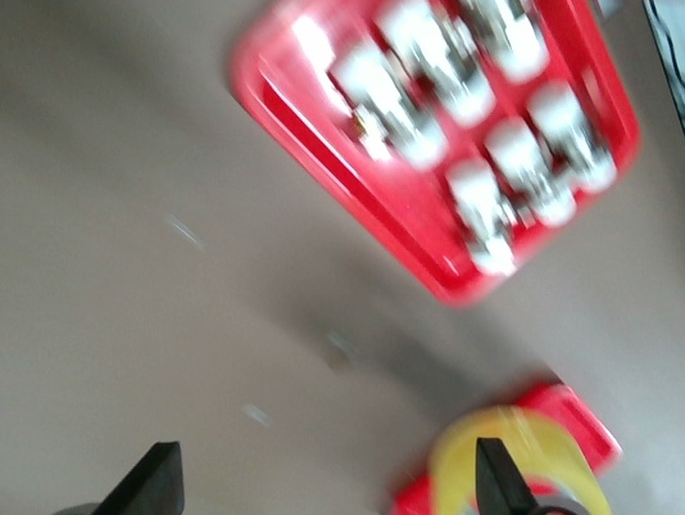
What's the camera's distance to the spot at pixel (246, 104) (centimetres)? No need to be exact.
~39 centimetres

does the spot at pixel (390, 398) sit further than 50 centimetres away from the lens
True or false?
True

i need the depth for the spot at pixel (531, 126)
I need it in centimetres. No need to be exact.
~46 centimetres

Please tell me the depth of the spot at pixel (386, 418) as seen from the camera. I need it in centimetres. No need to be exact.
~63 centimetres

